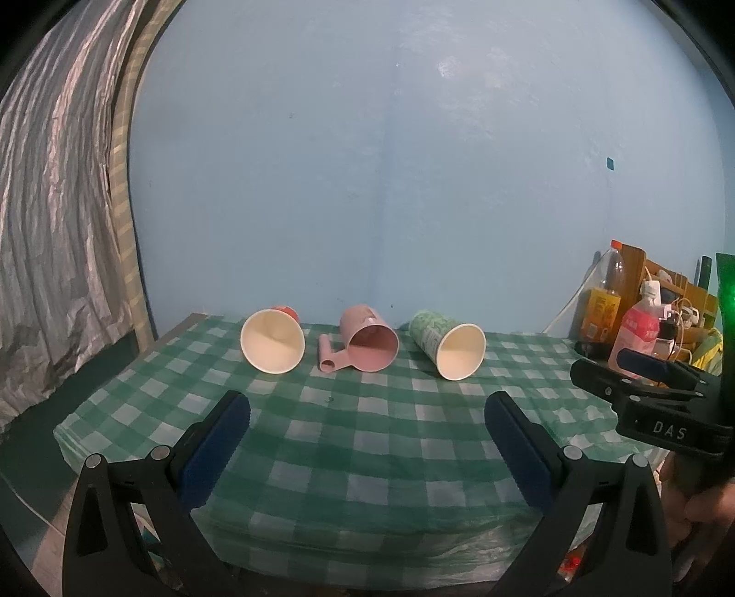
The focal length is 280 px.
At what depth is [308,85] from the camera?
1.265 feet

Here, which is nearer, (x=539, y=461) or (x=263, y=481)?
(x=539, y=461)

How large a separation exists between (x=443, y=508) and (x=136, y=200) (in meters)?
0.74

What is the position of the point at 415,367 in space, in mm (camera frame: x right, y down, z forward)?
(77, 88, 423)

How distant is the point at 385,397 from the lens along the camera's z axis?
342 millimetres

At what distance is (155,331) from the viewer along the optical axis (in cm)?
53.1

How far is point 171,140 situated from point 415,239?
21.39 inches

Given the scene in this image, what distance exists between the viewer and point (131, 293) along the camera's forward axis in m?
0.42

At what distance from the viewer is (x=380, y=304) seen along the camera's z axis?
1.753 ft

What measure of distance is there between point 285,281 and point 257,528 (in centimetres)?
42.2

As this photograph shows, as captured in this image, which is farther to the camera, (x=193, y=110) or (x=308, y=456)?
(x=193, y=110)

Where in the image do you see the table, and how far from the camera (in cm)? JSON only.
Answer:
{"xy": [368, 441], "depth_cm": 26.6}

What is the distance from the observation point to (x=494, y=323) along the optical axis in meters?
0.56

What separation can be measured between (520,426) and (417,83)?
0.55 metres

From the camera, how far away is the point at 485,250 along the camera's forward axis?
50.6 centimetres

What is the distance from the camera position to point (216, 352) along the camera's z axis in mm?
382

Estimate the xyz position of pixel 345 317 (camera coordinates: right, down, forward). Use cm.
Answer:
(-3.2, 1.2, 44.4)
